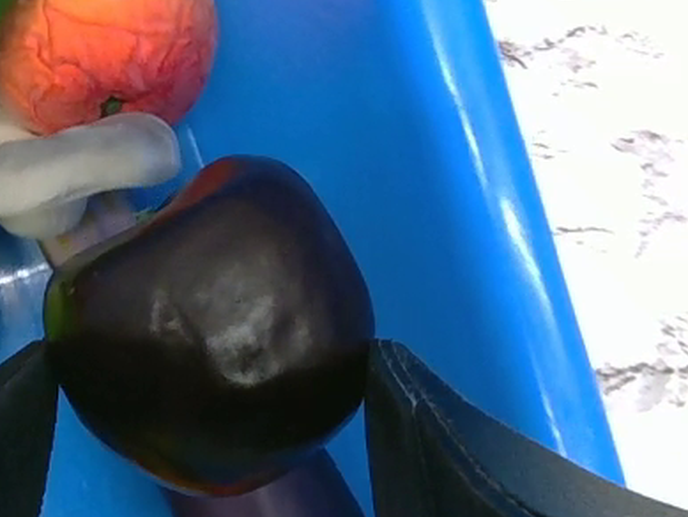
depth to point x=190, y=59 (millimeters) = 186
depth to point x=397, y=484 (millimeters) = 121
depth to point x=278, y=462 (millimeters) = 137
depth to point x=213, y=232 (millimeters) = 131
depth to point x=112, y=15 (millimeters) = 169
